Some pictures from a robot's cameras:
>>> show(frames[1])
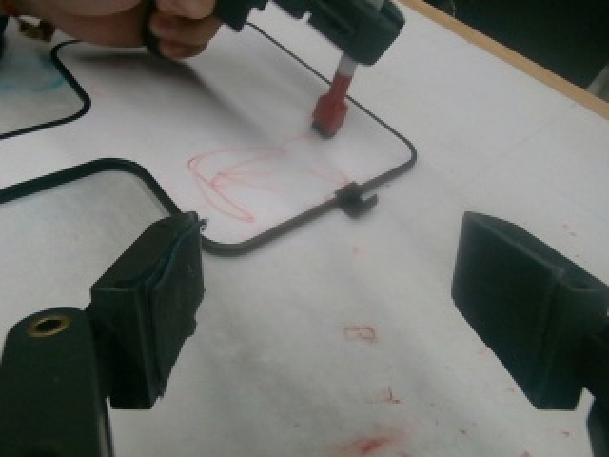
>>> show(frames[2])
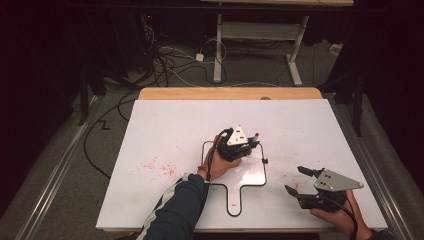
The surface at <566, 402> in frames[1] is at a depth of 7.5 cm.
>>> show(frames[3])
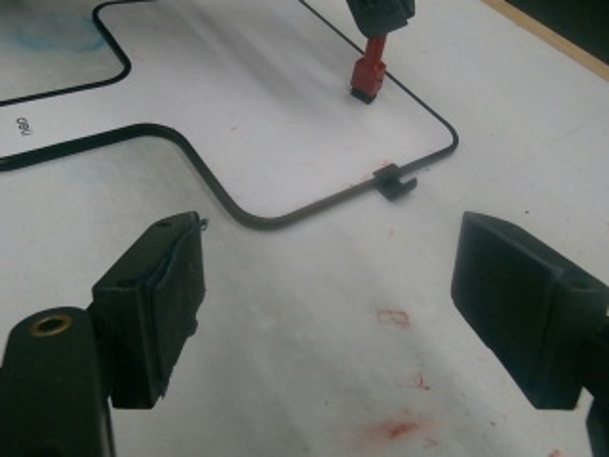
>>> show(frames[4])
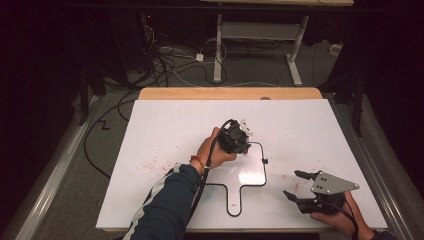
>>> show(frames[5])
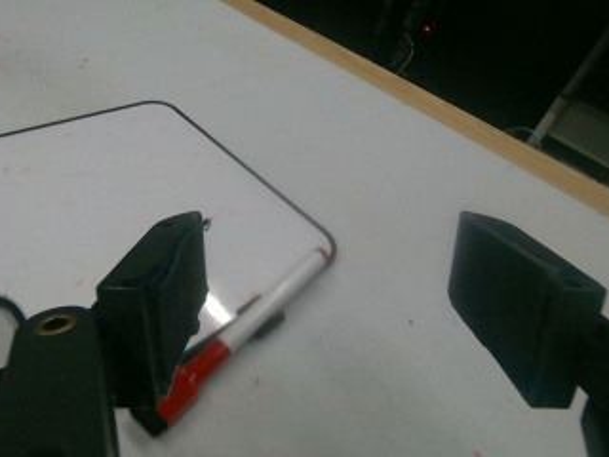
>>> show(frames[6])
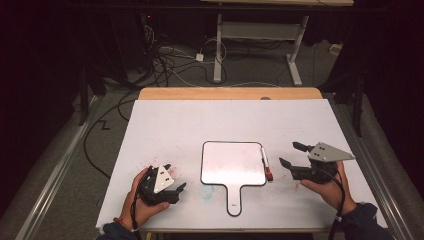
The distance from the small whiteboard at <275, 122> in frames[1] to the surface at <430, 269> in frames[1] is 13.0 cm.
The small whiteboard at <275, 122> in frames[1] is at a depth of 26.0 cm.
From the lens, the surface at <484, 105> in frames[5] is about 167.9 cm away.
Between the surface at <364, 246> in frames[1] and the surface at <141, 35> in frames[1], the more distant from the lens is the surface at <141, 35> in frames[1].
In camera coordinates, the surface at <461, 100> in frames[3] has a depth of 29.8 cm.
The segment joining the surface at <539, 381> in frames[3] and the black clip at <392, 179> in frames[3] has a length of 15.7 cm.
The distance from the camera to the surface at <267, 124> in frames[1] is 25.7 cm.
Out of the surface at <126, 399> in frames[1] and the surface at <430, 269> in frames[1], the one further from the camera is the surface at <430, 269> in frames[1].
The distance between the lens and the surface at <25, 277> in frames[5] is 19.5 cm.
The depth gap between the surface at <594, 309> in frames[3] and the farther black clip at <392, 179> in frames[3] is 15.2 cm.
